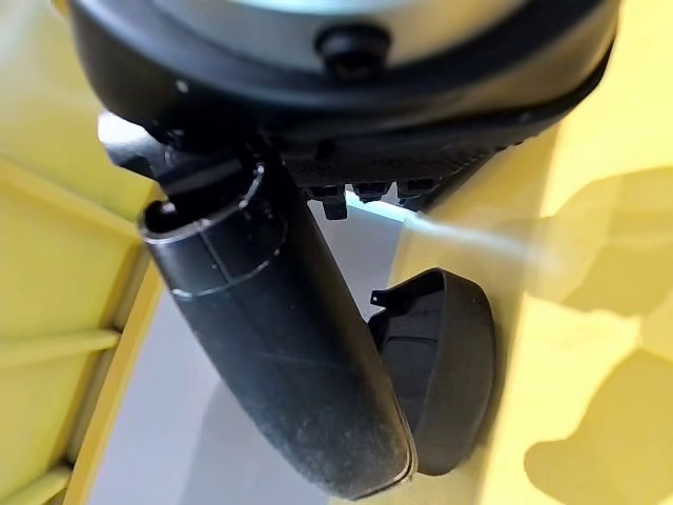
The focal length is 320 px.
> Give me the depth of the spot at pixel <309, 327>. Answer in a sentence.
The distance between the lens and the spot at pixel <309, 327> is 6.1 cm.
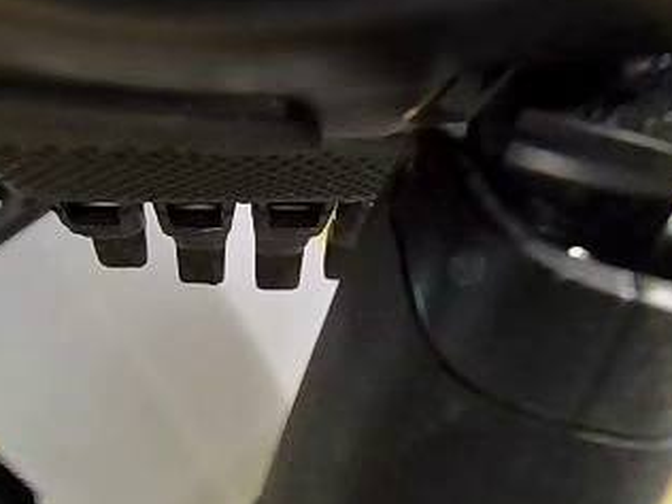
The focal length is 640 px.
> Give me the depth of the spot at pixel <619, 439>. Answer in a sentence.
The distance between the lens and the spot at pixel <619, 439> is 5.7 cm.
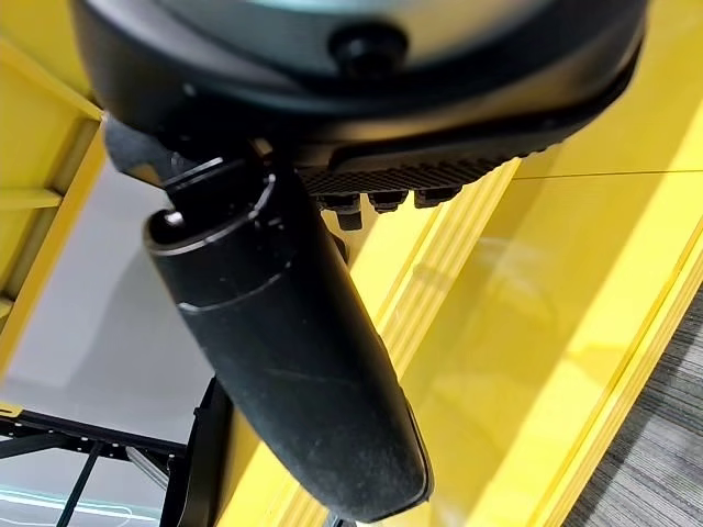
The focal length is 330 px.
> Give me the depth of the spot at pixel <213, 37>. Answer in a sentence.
The distance between the lens and the spot at pixel <213, 37> is 4.2 cm.
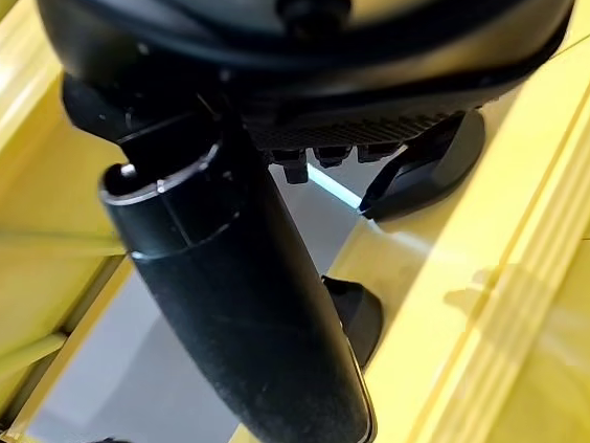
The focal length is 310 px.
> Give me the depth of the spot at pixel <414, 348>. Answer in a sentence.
The distance between the lens and the spot at pixel <414, 348> is 29.8 cm.
